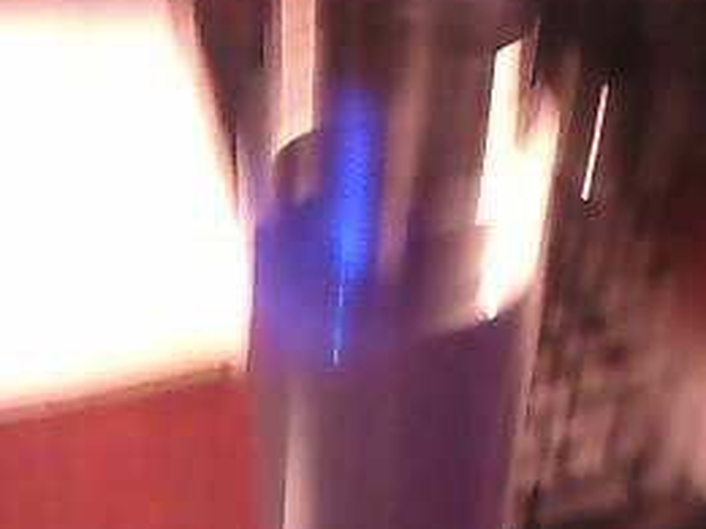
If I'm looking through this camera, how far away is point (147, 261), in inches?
22.0

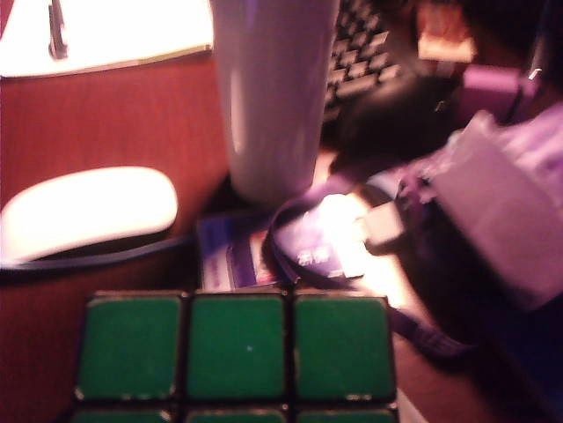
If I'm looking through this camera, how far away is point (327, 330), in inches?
3.1

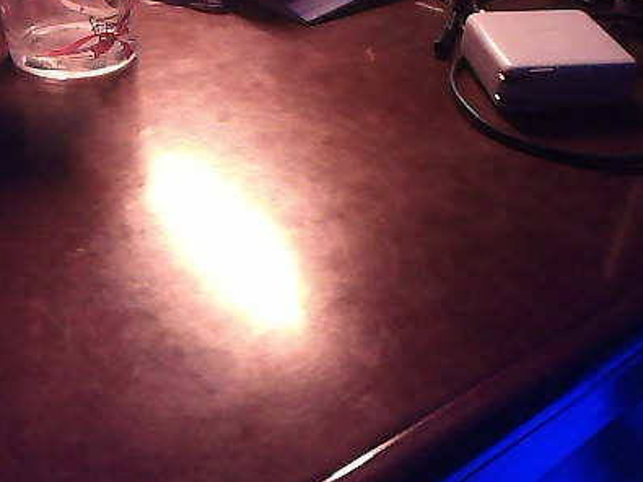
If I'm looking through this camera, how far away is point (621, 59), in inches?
16.5

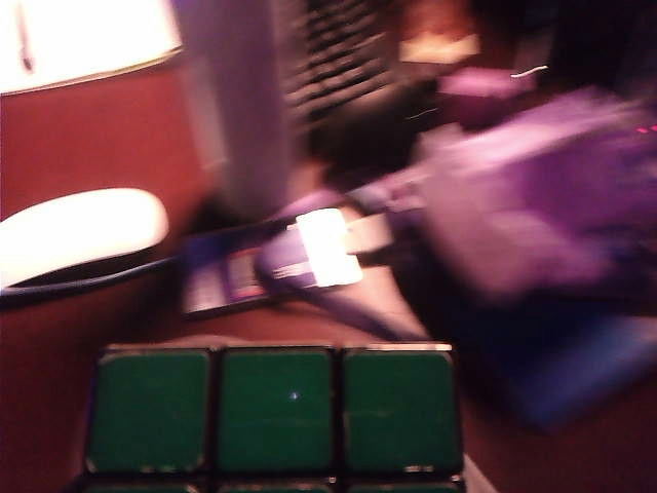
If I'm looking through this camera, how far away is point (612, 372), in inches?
10.5

